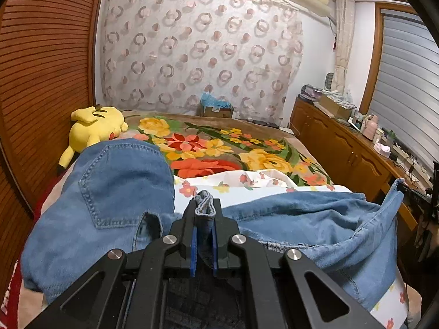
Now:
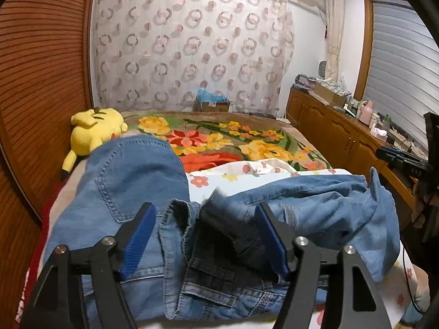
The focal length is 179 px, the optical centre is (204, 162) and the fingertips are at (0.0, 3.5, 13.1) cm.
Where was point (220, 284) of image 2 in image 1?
[192, 307]
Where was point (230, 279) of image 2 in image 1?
[203, 302]
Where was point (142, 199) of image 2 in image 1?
[125, 205]
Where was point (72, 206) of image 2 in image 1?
[55, 206]
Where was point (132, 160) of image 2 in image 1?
[118, 164]
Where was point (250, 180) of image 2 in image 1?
[241, 193]
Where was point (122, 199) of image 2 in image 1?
[104, 204]
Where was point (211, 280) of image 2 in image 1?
[182, 303]
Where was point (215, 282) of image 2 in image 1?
[188, 304]
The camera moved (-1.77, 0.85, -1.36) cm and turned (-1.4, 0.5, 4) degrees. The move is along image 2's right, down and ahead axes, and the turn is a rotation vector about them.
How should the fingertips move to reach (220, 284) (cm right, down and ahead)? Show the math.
In image 1: (192, 307)
Lens distortion: too large to triangulate
Estimated depth ≈ 13.9 cm
Right of the camera ≈ 1.5 cm
Down from the camera ≈ 11.5 cm
From the fingertips = (right, down, depth) − fingertips = (1.5, 11.5, 13.9) − (0.0, 3.5, 13.1) = (1.5, 8.0, 0.8) cm
Between the fingers? no
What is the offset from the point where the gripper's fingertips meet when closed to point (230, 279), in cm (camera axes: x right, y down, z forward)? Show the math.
In image 1: (203, 302)
Lens distortion: too large to triangulate
Estimated depth ≈ 14.3 cm
Right of the camera ≈ 2.4 cm
Down from the camera ≈ 11.2 cm
From the fingertips = (right, down, depth) − fingertips = (2.4, 11.2, 14.3) − (0.0, 3.5, 13.1) = (2.4, 7.7, 1.2) cm
Between the fingers? no
